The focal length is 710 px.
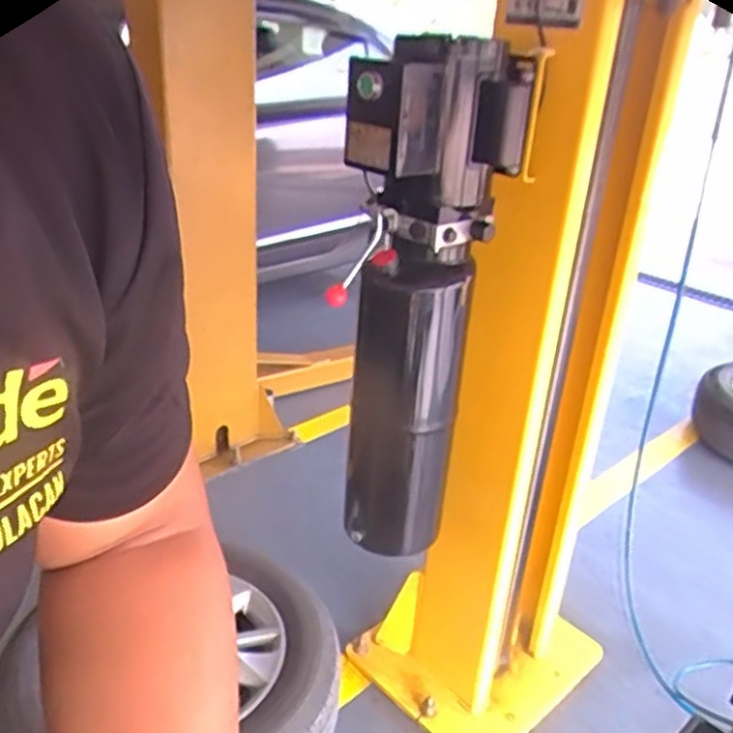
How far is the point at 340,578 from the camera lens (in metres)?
2.096

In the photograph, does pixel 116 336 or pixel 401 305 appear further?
pixel 401 305

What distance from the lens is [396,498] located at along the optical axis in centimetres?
119.1

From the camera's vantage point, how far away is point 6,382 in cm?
20.8

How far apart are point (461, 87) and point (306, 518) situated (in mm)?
1623

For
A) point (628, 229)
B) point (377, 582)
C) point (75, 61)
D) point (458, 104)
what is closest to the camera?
point (75, 61)

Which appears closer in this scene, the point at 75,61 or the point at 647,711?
the point at 75,61

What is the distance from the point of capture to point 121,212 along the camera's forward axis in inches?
9.60

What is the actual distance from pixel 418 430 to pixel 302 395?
134.6cm

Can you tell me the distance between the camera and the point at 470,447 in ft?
4.851

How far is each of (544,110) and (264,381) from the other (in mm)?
1779

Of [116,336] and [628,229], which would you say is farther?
[628,229]

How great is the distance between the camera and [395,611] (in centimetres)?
161.7

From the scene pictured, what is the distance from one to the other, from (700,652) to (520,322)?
3.420 ft

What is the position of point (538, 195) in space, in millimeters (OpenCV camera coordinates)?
(269, -267, 1112)

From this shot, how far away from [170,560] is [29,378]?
196mm

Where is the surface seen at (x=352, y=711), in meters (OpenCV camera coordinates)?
(-0.029, 0.718, 1.480)

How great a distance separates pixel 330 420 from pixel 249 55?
1138 mm

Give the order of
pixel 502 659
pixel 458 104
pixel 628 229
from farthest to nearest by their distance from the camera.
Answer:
pixel 502 659 > pixel 628 229 > pixel 458 104

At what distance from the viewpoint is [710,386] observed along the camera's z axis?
2583 mm

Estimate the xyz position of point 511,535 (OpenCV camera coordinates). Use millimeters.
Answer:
(300, 350, 1473)

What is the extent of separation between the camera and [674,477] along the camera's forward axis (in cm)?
228.4

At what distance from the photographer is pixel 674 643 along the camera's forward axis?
5.779ft
